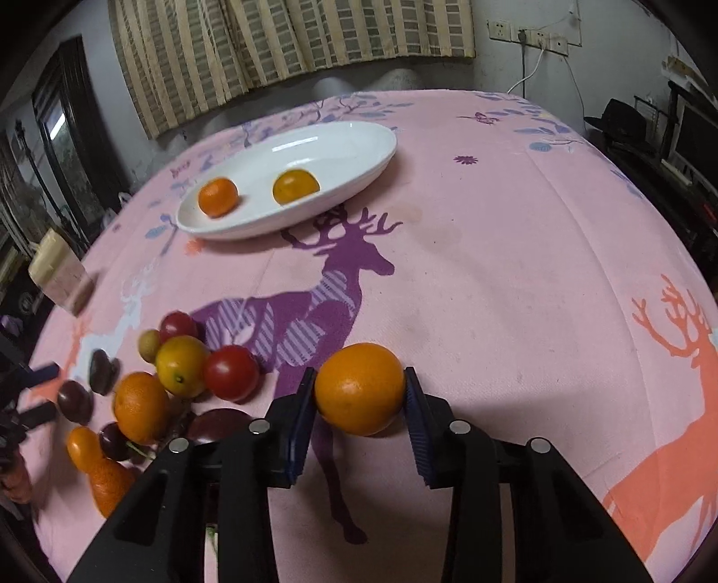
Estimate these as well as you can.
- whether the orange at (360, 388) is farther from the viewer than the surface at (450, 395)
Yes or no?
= No
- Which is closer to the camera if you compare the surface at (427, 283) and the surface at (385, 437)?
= surface at (385, 437)
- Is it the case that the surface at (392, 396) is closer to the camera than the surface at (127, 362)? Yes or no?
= Yes
